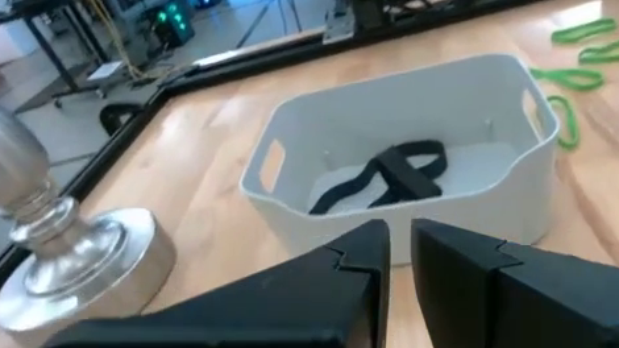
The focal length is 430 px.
(1) I want to know how far the surface at (398, 286) is from the camera. [cm]
Solution: approximately 27.6 centimeters
(2) Distance, the surface at (74, 127) to the surface at (581, 69)? [cm]
Solution: approximately 384.7 centimeters
(3) How far is the surface at (115, 20) from where the picture was taken? [cm]
Solution: approximately 405.8 centimeters
(4) Find the depth of the surface at (74, 127). [cm]
Solution: approximately 359.0 centimeters
(5) How far back from the lens is the surface at (610, 199)? [cm]
Solution: approximately 26.8 centimeters
(6) I'd like the distance from the camera to the surface at (233, 152). [cm]
Solution: approximately 51.0 centimeters
